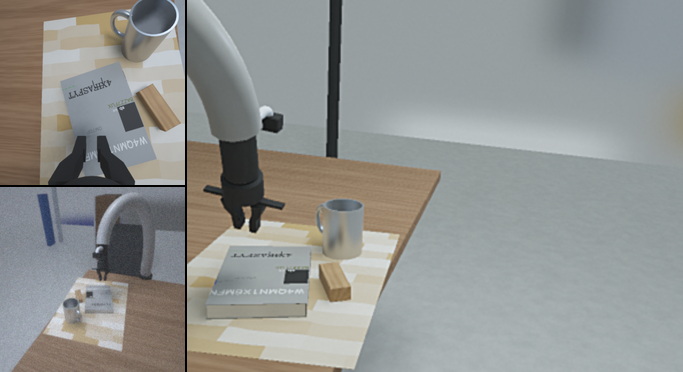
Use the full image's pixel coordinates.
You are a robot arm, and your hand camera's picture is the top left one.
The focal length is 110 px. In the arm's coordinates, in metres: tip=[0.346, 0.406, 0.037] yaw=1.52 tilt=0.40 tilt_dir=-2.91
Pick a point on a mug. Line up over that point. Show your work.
Mug: at (147, 22)
Where the gripper would land: (96, 129)
Offset right in the image ≈ 0.107 m
Offset up in the image ≈ 0.211 m
Image right, in the arm's axes = (cos(yaw), sin(yaw)) = (cos(1.52), sin(1.52)) = (0.051, 0.999)
Image up, in the arm's axes = (-sin(yaw), cos(yaw)) = (-0.999, 0.051)
Move = offset right × image right + offset up × image up = 0.107 × (0.051, 0.999) + 0.211 × (-0.999, 0.051) = (-0.205, 0.118) m
Goal = tip + move = (0.346, 0.406) + (-0.205, 0.118) = (0.141, 0.524) m
Distance to move = √((-0.205)² + 0.118²) = 0.237 m
Lined up before moving (within 0.02 m)? 0.237 ≥ 0.02, so no
